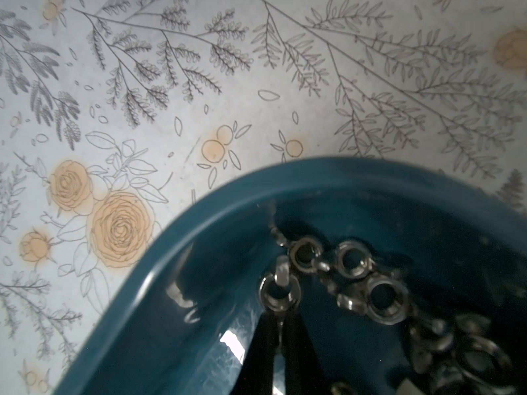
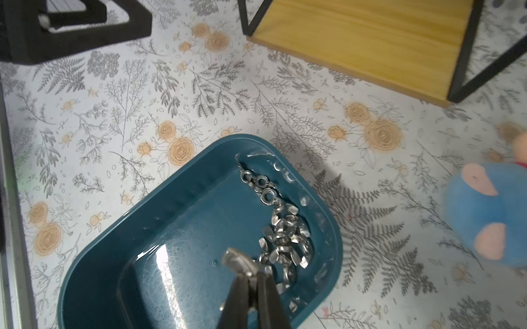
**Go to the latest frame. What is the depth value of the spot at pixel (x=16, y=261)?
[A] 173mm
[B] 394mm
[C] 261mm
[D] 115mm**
[C] 261mm

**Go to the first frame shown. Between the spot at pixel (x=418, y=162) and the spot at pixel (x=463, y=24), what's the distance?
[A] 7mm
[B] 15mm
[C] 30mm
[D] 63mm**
[D] 63mm

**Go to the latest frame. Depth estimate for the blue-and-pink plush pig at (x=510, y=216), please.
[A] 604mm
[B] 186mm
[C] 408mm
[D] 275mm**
[B] 186mm

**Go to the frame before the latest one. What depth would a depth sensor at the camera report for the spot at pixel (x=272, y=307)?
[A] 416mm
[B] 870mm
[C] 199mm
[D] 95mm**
[D] 95mm

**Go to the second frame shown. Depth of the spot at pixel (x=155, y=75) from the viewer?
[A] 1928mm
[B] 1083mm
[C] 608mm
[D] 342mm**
[D] 342mm

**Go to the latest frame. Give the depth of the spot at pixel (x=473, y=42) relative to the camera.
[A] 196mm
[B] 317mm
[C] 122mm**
[B] 317mm

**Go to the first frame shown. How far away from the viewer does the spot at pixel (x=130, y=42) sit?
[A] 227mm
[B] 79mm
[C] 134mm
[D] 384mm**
[C] 134mm

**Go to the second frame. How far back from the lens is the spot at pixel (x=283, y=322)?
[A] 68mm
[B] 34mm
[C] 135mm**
[A] 68mm

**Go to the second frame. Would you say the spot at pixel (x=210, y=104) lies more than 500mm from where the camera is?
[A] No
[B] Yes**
[A] No

